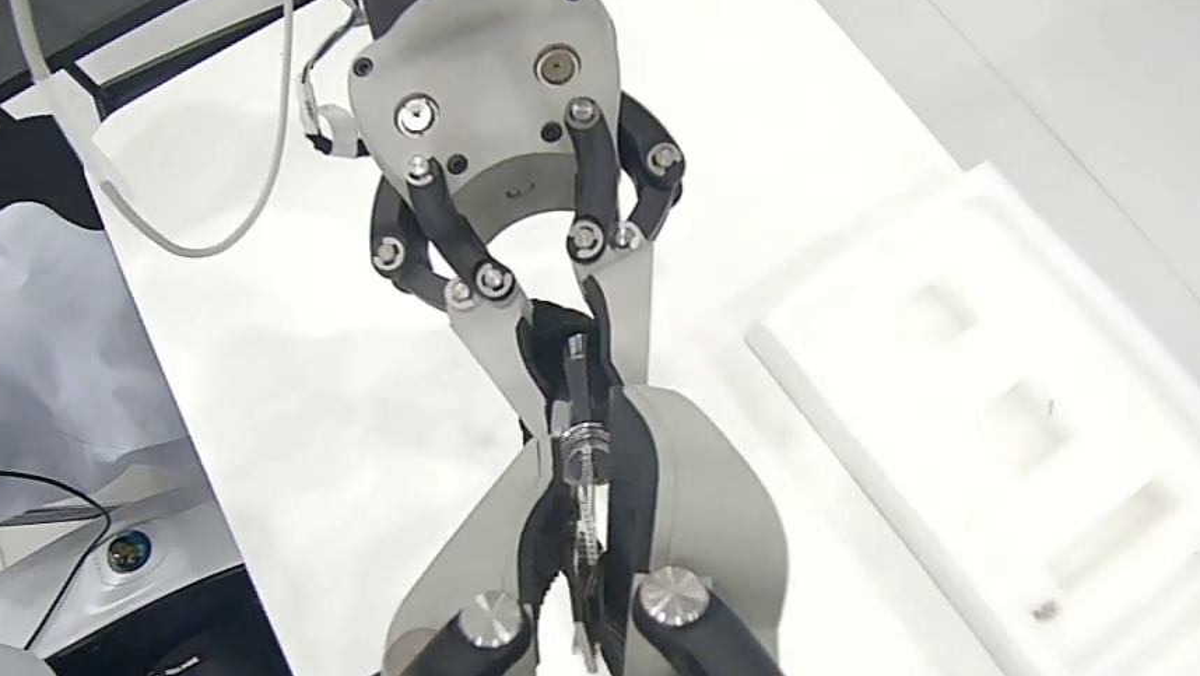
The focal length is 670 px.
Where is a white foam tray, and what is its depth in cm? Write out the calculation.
Position in the image: (1077, 497)
Edges: (858, 238), (1181, 624)
Size in the image = √((1181 − 858)² + (624 − 238)²) = 503 px
True size ≈ 31.6 cm
Depth = focal length × true size / size in the image = 670 × 31.6 / 503 = 42.1 cm
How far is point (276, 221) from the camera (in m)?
0.526
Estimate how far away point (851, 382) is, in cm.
43.1
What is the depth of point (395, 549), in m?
0.462
